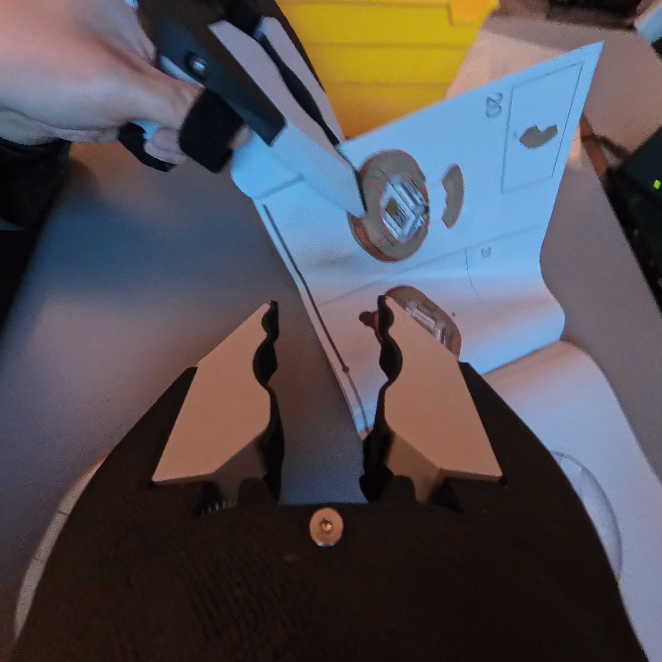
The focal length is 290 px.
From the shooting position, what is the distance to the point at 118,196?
9.25 inches

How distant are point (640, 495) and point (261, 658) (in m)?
0.265

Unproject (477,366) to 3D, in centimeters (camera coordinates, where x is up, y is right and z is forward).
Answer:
(-2.5, 10.4, 20.3)

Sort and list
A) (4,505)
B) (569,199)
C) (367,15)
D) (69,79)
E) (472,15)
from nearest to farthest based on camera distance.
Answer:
(69,79)
(4,505)
(367,15)
(472,15)
(569,199)

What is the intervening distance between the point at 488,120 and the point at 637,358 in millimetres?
216

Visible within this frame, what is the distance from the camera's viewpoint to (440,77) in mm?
235

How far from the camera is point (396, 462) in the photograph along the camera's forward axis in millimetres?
71

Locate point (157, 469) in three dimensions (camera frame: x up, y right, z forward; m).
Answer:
(-0.031, -0.038, 0.064)

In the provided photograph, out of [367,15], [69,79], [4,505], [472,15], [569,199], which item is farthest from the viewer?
[569,199]

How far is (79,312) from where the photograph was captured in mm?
198

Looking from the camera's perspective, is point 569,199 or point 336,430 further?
point 569,199

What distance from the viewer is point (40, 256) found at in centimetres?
21.1

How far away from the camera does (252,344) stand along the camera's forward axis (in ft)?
0.334

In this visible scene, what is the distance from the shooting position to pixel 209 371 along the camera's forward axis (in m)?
0.090

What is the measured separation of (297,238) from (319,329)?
0.213 feet

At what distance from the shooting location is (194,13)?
0.343 feet

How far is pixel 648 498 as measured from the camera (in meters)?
0.186

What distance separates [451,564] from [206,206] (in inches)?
10.65

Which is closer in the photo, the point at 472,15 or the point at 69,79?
the point at 69,79

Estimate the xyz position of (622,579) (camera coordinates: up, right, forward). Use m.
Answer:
(-0.147, 0.172, 0.170)

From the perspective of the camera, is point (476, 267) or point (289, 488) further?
point (476, 267)

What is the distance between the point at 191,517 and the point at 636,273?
370 millimetres

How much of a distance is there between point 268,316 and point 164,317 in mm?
124
